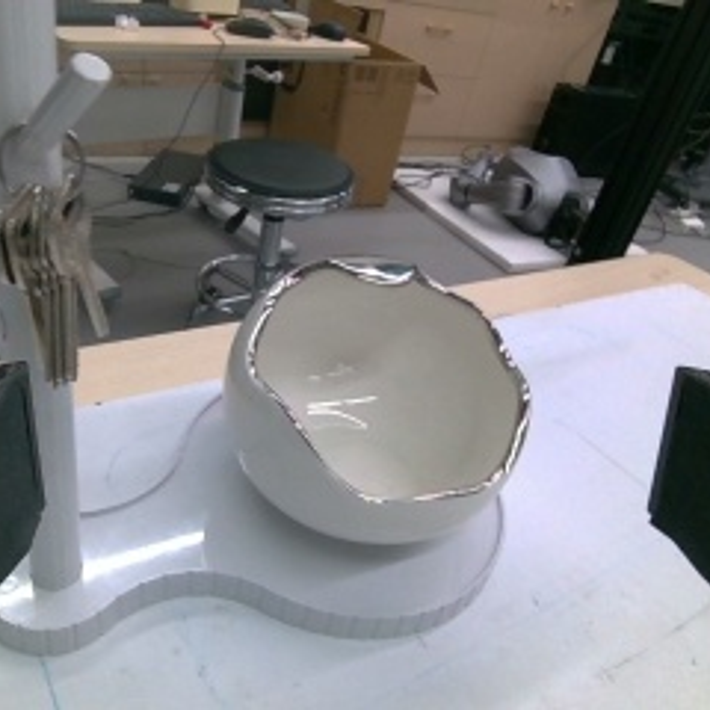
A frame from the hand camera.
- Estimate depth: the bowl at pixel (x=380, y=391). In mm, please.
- 341 mm
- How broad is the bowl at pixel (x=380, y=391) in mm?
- 125 mm
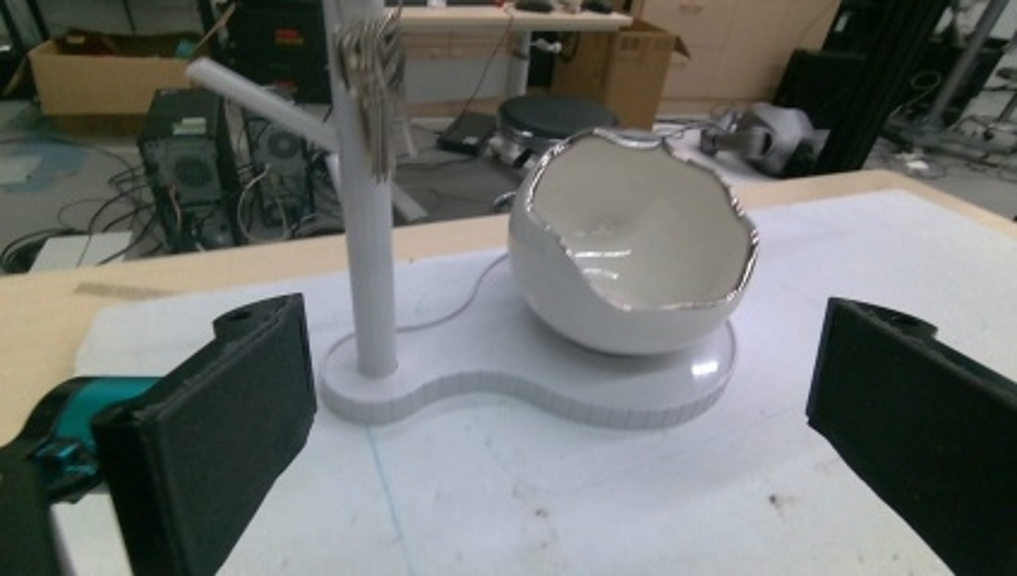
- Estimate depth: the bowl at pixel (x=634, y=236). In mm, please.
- 341 mm
